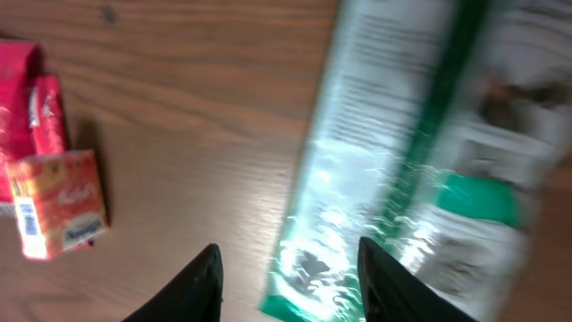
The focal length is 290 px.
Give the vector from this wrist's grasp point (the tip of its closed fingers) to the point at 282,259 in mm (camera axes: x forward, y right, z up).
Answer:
(112, 0, -37)

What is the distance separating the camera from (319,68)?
0.179m

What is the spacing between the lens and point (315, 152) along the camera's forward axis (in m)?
0.189

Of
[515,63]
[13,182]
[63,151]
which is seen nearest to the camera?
[515,63]

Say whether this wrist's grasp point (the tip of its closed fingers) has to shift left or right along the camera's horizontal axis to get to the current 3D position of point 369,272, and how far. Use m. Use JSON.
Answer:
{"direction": "right", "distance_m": 0.025}

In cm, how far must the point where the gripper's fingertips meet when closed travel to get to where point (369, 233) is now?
10.4

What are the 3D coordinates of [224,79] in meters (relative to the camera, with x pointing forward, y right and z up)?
(0.198, -0.040, 0.055)

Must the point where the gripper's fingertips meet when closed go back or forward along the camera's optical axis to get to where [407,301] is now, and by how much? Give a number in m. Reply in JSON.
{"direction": "back", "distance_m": 0.035}

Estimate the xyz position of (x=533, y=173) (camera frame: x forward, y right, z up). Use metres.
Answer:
(0.159, 0.139, -0.008)

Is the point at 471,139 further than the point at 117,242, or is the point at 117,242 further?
the point at 117,242

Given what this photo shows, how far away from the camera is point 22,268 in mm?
307

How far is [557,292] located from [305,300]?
150 mm

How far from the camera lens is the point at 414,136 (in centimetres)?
16.6

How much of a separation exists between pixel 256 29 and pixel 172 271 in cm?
20.5

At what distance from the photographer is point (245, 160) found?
8.13 inches

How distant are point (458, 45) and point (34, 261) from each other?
0.417m

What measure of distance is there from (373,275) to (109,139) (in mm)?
235

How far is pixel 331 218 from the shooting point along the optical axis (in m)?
0.186

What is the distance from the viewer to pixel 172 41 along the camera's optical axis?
204 millimetres

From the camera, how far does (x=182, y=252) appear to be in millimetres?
240

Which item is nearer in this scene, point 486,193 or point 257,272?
point 486,193

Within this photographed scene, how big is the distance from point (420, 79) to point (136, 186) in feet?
0.735

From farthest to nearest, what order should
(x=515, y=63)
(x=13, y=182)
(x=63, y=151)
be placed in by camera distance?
(x=63, y=151) > (x=13, y=182) > (x=515, y=63)

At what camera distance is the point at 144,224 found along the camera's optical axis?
9.67 inches

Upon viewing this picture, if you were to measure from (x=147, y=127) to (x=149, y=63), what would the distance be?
48 millimetres

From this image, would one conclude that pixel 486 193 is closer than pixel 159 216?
Yes

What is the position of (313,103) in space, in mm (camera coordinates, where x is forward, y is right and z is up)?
(185, 19, 36)
